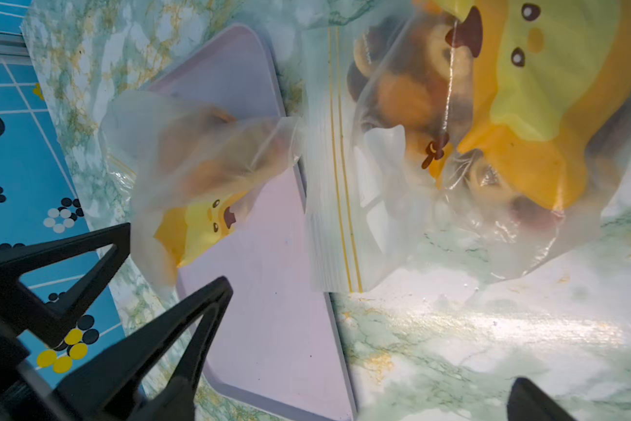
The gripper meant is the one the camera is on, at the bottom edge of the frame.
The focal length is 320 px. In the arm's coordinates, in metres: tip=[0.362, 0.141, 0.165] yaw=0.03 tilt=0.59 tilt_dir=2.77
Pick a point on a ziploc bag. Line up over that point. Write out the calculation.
Ziploc bag: pixel (480, 93)
Where the gripper would land: (464, 242)
Gap right in the image ≈ 0.012 m
Gap up in the image ≈ 0.086 m
Image right, in the arm's axes = (cos(yaw), sin(yaw)) = (cos(0.03), sin(0.03)) = (1.000, 0.030)
Image up, in the arm's axes = (-sin(yaw), cos(yaw)) = (-0.030, 1.000)
Move = gap right * image right + gap up * image up = 0.012 * (1.000, 0.030) + 0.086 * (-0.030, 1.000) = (0.009, 0.086) m
Goal = tip + move = (0.362, 0.141) + (0.009, 0.086) = (0.371, 0.227) m
Distance to move = sqrt(0.009^2 + 0.086^2) = 0.086 m
Already lined up (within 0.02 m)? 0.086 >= 0.02, so no
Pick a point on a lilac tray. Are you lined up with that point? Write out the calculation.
Lilac tray: pixel (276, 364)
Where the gripper would land: (464, 242)
Gap right in the image ≈ -0.189 m
Gap up in the image ≈ -0.173 m
Image right, in the arm's axes = (cos(yaw), sin(yaw)) = (cos(0.03), sin(0.03)) = (1.000, 0.030)
Image up, in the arm's axes = (-sin(yaw), cos(yaw)) = (-0.030, 1.000)
Move = gap right * image right + gap up * image up = -0.189 * (1.000, 0.030) + (-0.173) * (-0.030, 1.000) = (-0.184, -0.179) m
Goal = tip + move = (0.362, 0.141) + (-0.184, -0.179) = (0.178, -0.038) m
Distance to move = sqrt((-0.184)^2 + (-0.179)^2) = 0.257 m
Lined up (within 0.02 m)? 0.257 >= 0.02, so no
